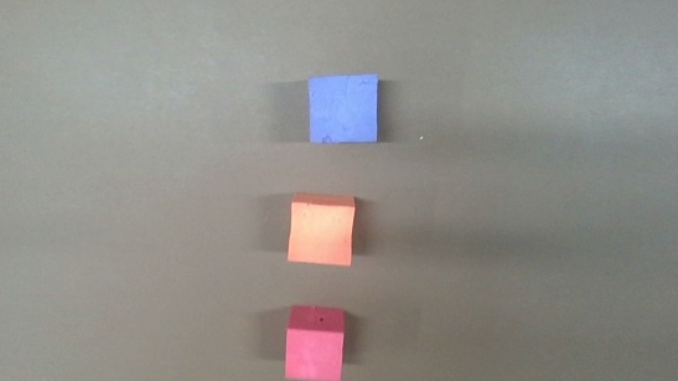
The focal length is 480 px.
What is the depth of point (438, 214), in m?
0.512
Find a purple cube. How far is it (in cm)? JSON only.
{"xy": [342, 107], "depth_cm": 43.4}
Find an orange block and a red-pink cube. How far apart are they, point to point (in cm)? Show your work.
Orange block: pixel (322, 230), depth ~ 47.0 cm
Red-pink cube: pixel (315, 344), depth ~ 50.5 cm
Difference in the image plane ~ 11.8 cm
Depth difference = 50.5 - 47.0 = 3.5 cm
Total distance = sqrt(difference in the image plane**2 + depth difference**2) = sqrt(11.8**2 + 3.5**2) = 12.3 cm
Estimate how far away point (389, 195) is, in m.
0.511
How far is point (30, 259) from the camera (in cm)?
57.1
